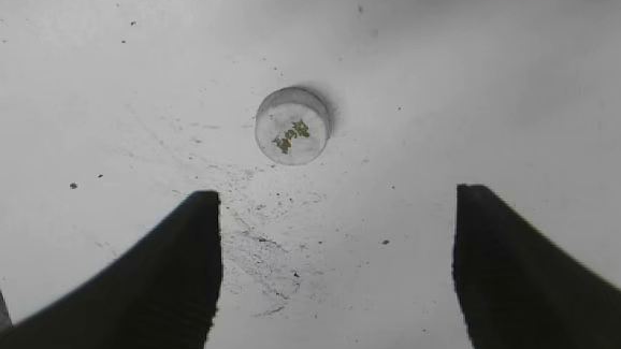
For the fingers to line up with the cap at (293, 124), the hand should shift 1.7 centimetres left.
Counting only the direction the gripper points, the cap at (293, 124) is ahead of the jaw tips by 8.3 centimetres.
